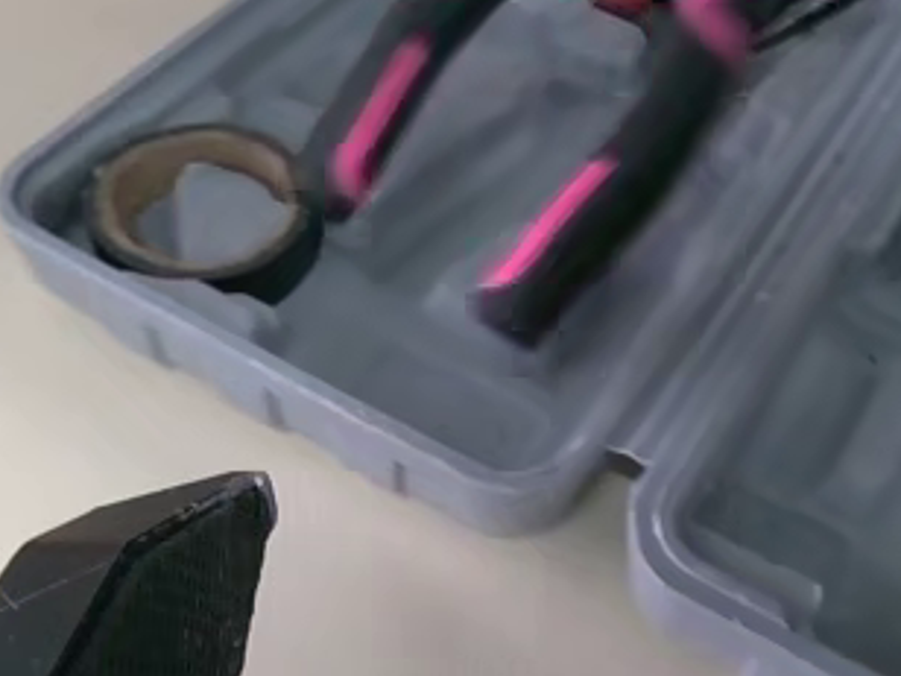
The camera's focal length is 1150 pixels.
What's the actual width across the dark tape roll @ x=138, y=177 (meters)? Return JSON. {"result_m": 0.044}
